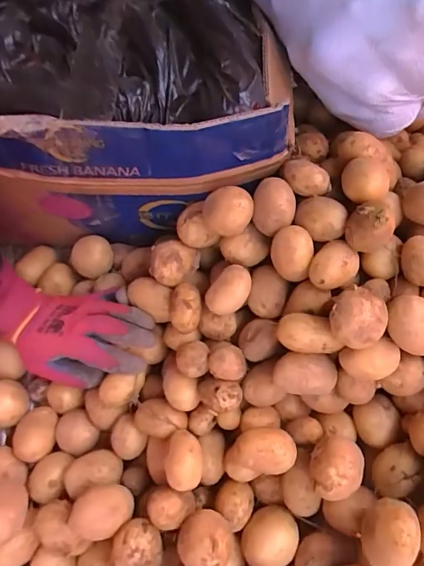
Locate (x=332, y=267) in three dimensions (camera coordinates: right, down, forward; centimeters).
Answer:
(10.8, -1.4, 38.1)

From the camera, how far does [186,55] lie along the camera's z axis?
41.4cm

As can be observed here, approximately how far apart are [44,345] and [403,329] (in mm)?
351

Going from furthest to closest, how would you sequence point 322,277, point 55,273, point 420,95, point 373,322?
point 55,273
point 420,95
point 322,277
point 373,322

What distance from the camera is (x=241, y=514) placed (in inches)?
15.55

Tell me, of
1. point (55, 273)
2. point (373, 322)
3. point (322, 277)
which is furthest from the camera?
point (55, 273)

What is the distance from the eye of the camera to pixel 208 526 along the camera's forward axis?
1.214 ft

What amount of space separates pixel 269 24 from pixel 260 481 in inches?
18.69

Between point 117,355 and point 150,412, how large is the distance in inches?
2.59

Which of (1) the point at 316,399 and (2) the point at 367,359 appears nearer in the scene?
(2) the point at 367,359

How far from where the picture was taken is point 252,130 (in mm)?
385

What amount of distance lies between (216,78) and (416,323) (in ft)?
0.933

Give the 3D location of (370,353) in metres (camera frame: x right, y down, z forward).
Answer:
(0.134, 0.059, 0.358)

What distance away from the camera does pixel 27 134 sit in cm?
35.5

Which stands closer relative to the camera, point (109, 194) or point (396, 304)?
point (396, 304)

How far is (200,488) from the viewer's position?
0.434 meters

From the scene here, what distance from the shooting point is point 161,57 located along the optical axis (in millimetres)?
399

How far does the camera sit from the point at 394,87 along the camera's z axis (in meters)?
0.411

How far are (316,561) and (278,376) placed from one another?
0.508 feet

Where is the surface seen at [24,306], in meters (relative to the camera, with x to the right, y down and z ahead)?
(-0.205, 0.025, 0.479)

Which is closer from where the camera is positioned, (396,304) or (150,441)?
(396,304)

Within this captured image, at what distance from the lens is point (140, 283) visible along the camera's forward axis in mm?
455

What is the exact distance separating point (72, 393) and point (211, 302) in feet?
0.654
